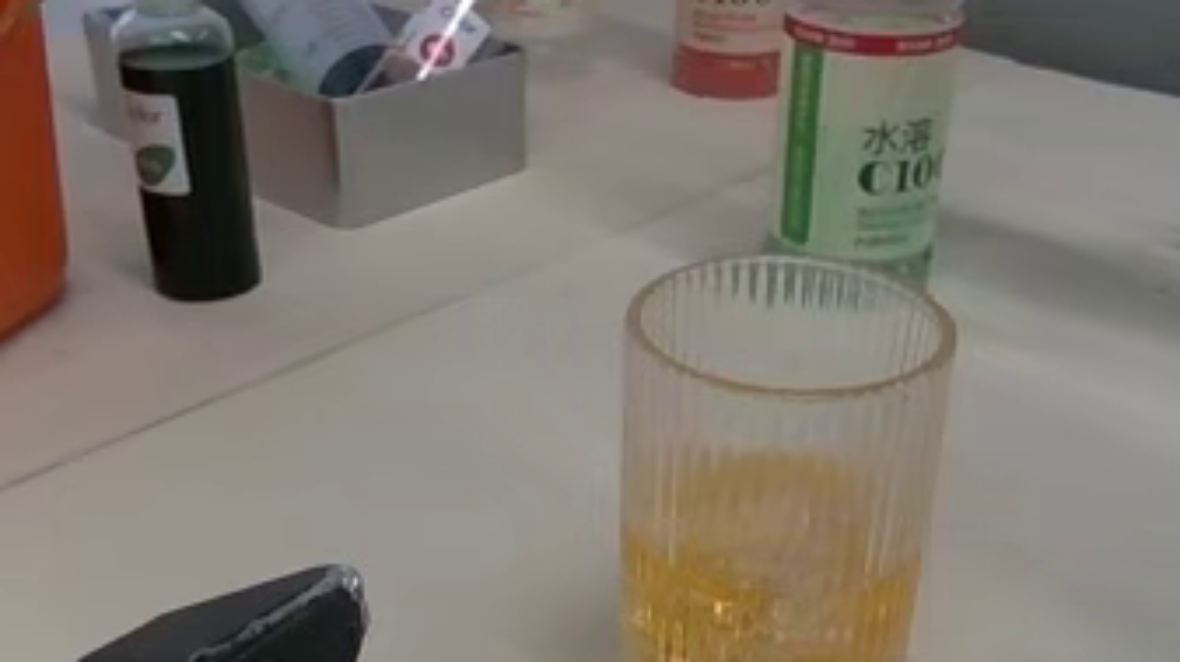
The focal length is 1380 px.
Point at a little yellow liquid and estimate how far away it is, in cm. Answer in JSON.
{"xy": [779, 628], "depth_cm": 28.6}
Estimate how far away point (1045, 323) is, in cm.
50.2
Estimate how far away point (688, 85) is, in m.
0.721
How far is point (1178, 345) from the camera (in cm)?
49.2
